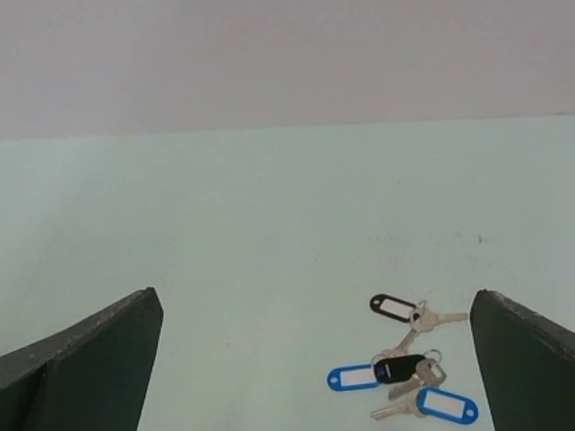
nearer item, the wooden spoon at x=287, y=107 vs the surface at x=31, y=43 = Not in this picture
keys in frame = Yes
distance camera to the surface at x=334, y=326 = 50 cm
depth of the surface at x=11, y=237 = 68 cm
